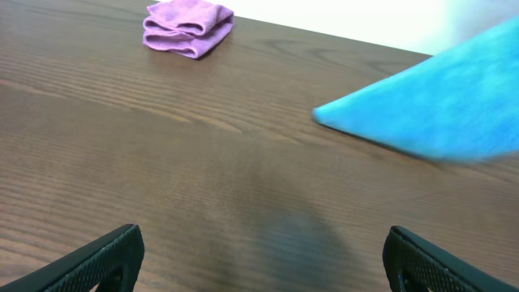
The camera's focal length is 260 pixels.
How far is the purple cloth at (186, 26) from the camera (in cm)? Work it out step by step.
Physical span ≈ 12.7 cm
Edge pixels: (147, 17), (224, 35)
Span in pixels = sqrt((224 - 147)^2 + (35 - 17)^2) = 79 px
Distance = focal length * physical span / span in pixels = 260 * 12.7 / 79 = 41.8 cm
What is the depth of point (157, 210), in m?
0.239
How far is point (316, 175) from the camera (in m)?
0.293
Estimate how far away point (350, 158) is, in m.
0.319
